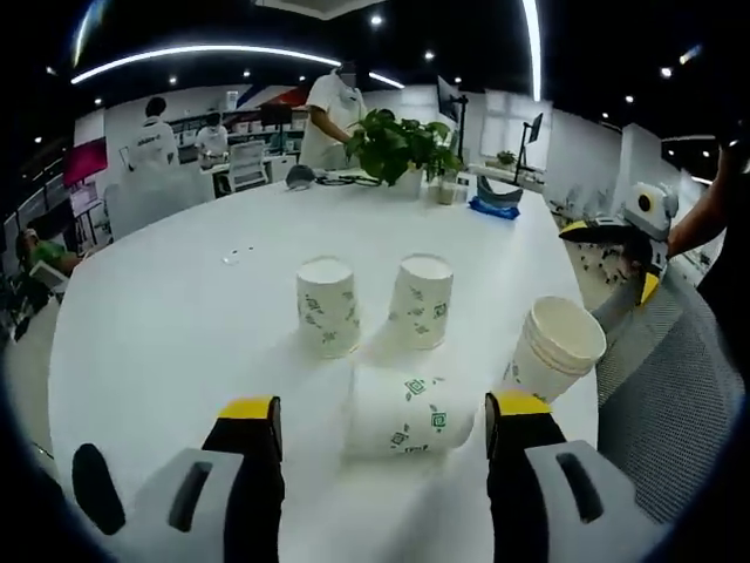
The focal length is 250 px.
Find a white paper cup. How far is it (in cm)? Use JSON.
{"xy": [326, 299], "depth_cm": 21.0}
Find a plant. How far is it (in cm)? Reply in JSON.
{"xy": [389, 146], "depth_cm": 66.1}
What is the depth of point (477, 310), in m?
0.32
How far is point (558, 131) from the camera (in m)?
3.54
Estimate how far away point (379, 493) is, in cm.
13.1
